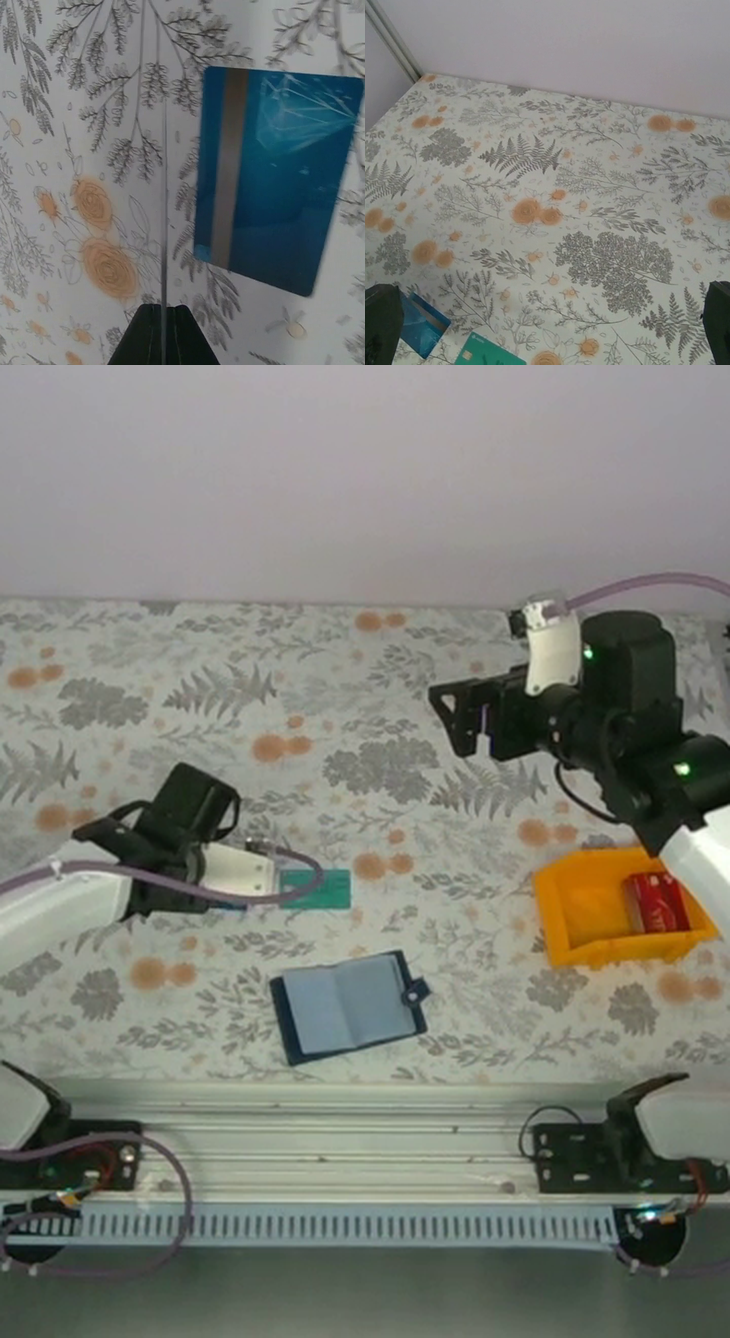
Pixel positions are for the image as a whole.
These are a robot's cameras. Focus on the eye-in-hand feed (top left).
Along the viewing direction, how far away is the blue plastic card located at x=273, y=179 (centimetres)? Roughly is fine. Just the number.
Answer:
13
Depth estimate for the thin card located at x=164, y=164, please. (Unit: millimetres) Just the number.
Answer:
156
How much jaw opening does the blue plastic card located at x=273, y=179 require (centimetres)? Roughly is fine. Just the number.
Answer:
5
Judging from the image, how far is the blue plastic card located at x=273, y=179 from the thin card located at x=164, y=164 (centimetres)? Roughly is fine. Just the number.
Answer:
5
